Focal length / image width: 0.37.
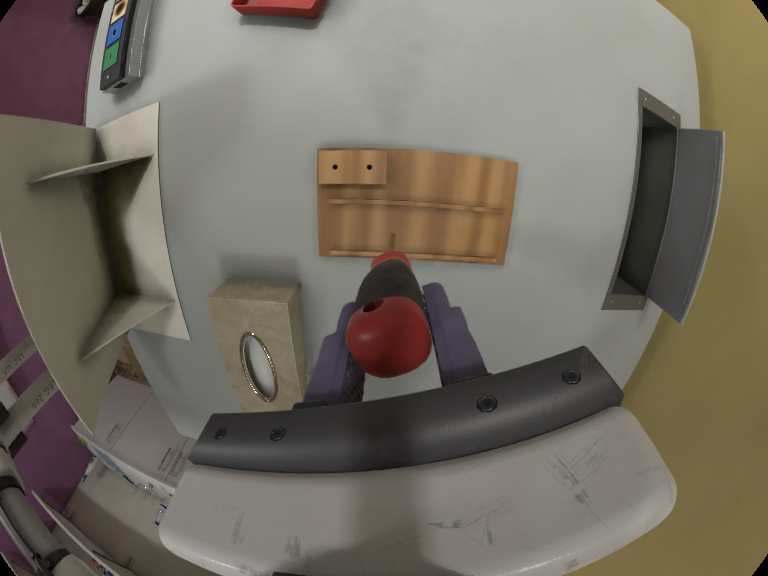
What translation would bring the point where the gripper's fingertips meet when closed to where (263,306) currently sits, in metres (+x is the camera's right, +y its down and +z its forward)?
(-0.157, 0.012, 0.178)

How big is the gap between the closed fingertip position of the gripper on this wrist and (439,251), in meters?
0.222

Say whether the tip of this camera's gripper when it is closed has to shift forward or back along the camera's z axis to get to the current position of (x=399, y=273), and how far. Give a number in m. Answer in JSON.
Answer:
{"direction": "back", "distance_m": 0.020}

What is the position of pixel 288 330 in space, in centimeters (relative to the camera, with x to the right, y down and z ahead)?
(-12.3, 5.5, 34.5)

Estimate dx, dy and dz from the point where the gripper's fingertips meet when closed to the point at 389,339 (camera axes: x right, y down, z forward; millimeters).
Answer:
(-4, 7, -55)

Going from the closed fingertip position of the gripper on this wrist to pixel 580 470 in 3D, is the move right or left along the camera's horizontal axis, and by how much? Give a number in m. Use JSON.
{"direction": "right", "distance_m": 0.027}

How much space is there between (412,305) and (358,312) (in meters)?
0.021

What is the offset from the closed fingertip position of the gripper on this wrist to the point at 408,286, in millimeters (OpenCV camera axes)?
(4, -12, -33)

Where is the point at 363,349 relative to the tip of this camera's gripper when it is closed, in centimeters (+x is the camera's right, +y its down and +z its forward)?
(-1.3, 1.1, -5.2)

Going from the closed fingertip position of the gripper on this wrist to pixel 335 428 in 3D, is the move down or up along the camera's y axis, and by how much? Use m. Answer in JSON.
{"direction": "down", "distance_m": 0.021}

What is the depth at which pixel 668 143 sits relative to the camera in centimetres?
27.2

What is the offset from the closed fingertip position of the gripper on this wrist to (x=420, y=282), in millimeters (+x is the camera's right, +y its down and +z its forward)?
(44, -19, 230)

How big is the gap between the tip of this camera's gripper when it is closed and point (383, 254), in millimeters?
43

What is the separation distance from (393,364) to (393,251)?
0.094 m

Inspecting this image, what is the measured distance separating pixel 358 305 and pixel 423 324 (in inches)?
1.14

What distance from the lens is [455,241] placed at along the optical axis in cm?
35.0

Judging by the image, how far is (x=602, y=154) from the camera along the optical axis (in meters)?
0.289

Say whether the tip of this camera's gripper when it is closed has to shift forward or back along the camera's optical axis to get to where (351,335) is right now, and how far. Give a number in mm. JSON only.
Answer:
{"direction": "back", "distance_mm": 51}

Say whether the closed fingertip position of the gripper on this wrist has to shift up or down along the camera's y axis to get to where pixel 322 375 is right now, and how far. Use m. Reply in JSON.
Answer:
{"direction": "down", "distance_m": 0.021}

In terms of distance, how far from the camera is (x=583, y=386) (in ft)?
0.156
